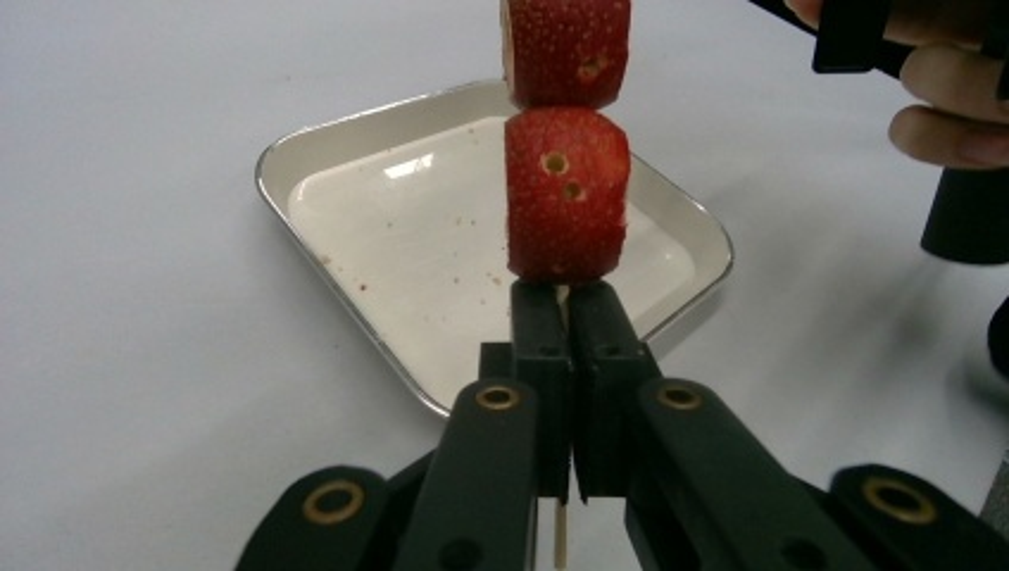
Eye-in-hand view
- breadth of the fruit at (565,143): 2.0 cm
- the fruit at (565,143) estimated length: 3.1 cm
